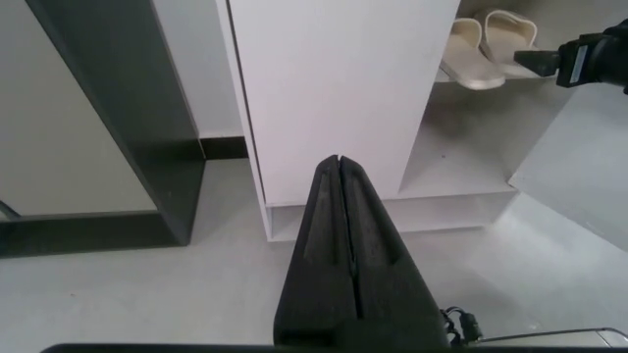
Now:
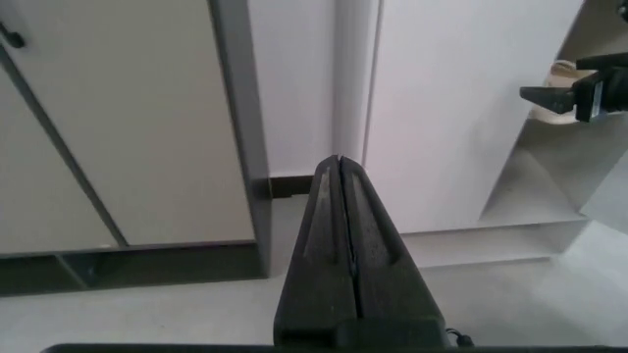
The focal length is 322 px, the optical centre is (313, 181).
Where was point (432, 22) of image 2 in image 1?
out of view
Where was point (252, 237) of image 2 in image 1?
[154, 207]
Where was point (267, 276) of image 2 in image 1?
[185, 243]
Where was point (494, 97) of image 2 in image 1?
[389, 57]
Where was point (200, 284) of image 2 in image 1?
[117, 252]
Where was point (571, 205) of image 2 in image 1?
[503, 173]
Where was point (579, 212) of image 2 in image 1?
[508, 182]
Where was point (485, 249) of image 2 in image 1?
[415, 217]
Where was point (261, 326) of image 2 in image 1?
[173, 295]
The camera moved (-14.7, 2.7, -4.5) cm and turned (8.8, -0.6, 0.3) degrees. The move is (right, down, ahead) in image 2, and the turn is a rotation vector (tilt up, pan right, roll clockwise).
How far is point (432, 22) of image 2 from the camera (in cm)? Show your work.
Same point in image 1: out of view, so can't triangulate
Depth ≈ 34.7 cm
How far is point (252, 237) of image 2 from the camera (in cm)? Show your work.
Same point in image 1: (154, 207)
Lens distortion: small
With the camera's turn undone = (154, 207) rotated by (-8.8, 0.6, -0.3) degrees = (155, 258)
Disparity in x = 155 - 252 = -97 px
Pixels from centre = 155 - 313 = -158 px
Depth = (focal length × move right - pixels from centre × move ahead) / disparity = (322 × (-14.7) - (-158) × (-4.5)) / (-97) = (-4733.4 - 711) / (-97) = -5444.4 / (-97) = 56.1 cm
